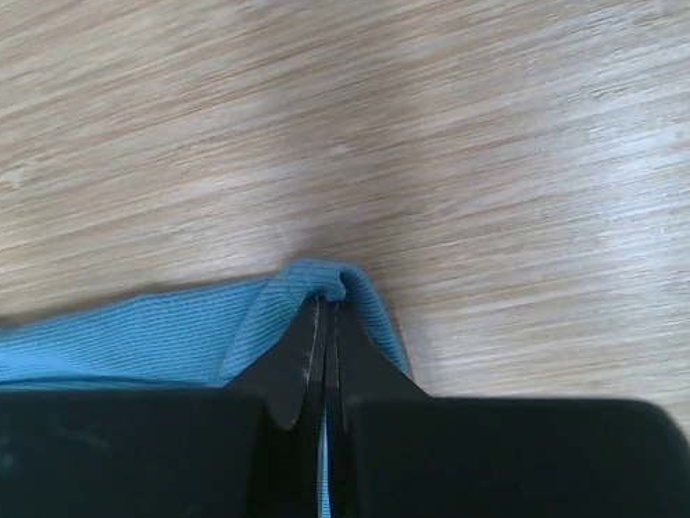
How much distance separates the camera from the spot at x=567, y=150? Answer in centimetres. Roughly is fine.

13 cm

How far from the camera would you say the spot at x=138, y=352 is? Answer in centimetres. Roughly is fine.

17 cm

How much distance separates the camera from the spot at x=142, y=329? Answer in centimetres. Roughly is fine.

17 cm

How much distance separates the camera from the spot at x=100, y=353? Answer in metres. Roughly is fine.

0.18 m

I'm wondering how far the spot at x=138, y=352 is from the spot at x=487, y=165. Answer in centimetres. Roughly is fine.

12 cm

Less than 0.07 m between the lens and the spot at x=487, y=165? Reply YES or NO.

NO

